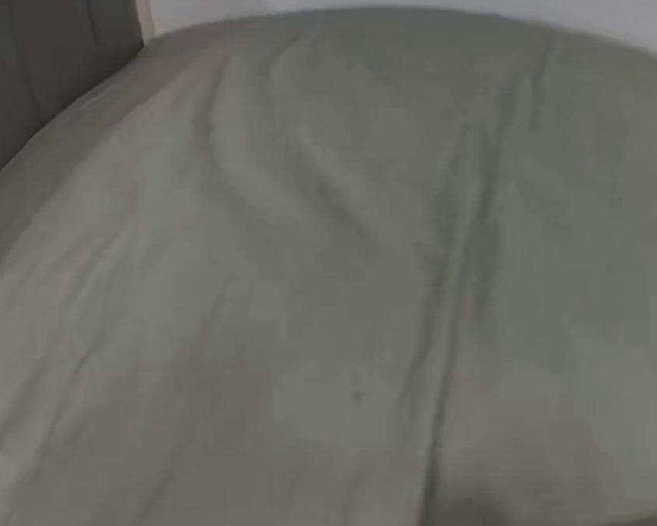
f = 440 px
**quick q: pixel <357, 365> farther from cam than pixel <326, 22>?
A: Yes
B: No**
B

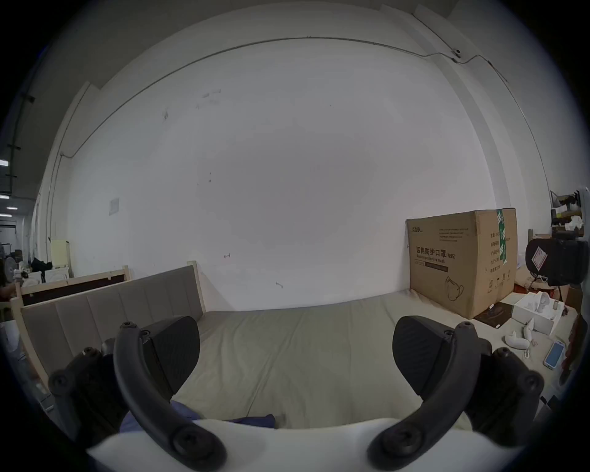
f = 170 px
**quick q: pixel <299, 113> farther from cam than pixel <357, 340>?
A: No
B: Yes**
B

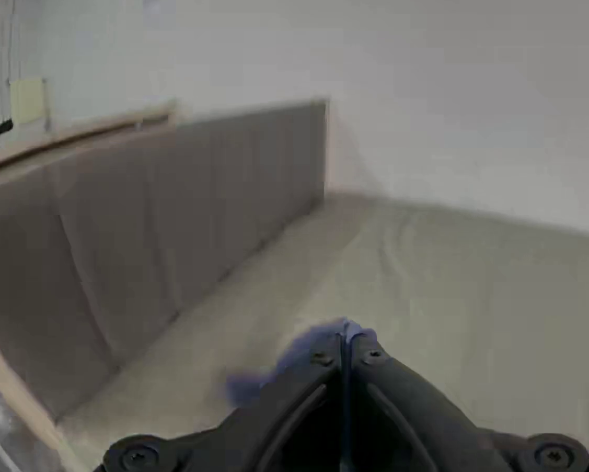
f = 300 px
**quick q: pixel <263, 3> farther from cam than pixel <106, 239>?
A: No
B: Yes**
B

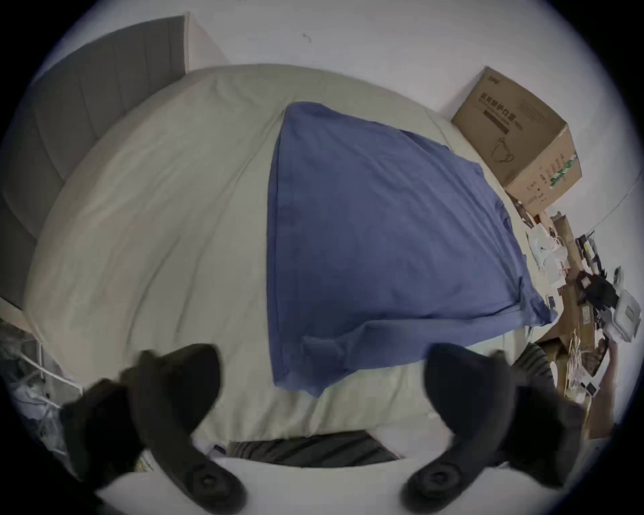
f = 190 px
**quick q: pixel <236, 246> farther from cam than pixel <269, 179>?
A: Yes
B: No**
B

